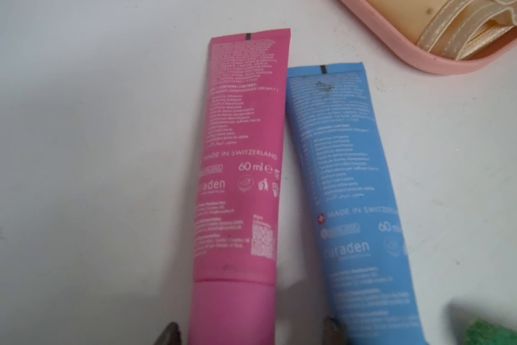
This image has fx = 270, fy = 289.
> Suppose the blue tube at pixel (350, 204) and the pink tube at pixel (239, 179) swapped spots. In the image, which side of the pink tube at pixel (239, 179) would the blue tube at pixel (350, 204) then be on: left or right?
Left
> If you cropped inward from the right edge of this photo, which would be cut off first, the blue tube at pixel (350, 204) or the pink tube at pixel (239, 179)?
The blue tube
